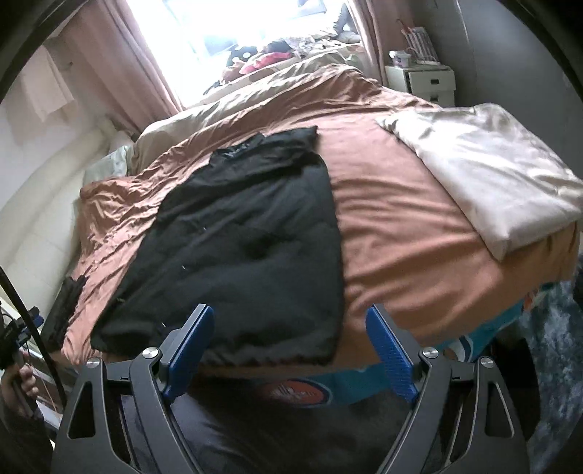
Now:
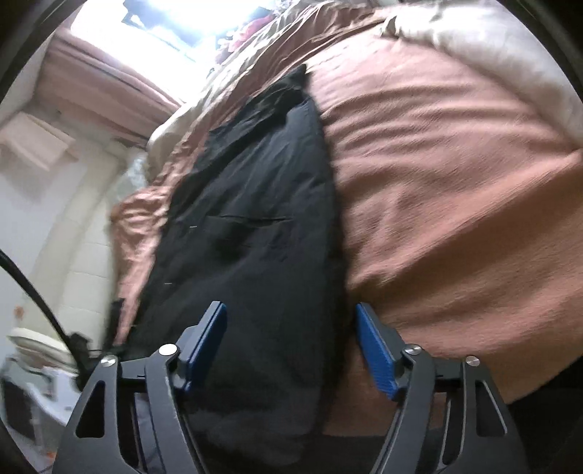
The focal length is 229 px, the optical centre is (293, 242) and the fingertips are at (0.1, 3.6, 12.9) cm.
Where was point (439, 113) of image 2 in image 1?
[404, 204]
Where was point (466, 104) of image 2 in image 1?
[418, 201]
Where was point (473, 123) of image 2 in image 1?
[419, 212]
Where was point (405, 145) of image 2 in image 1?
[380, 217]
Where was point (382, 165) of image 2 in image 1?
[365, 225]
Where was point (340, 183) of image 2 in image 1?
[341, 230]
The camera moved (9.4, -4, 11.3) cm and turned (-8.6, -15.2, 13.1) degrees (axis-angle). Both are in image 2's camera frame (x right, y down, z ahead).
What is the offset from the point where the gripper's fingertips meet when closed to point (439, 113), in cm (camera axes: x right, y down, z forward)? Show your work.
Same point in image 1: (404, 204)
Lens distortion: too large to triangulate
Estimated depth ≈ 13.6 cm
Right of the camera ≈ 11.9 cm
Down from the camera ≈ -10.5 cm
From the fingertips = (right, down, depth) - fingertips = (11.9, -10.5, 13.6) - (0.1, 3.6, 12.9) = (11.8, -14.1, 0.7) cm
Between the fingers? no
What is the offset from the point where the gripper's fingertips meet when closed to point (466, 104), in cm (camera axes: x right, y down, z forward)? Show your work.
Same point in image 1: (418, 201)
Lens distortion: too large to triangulate
Estimated depth ≈ 12.1 cm
Right of the camera ≈ 14.4 cm
Down from the camera ≈ -11.5 cm
From the fingertips = (right, down, depth) - fingertips = (14.4, -11.5, 12.1) - (0.1, 3.6, 12.9) = (14.3, -15.1, -0.8) cm
Between the fingers? no
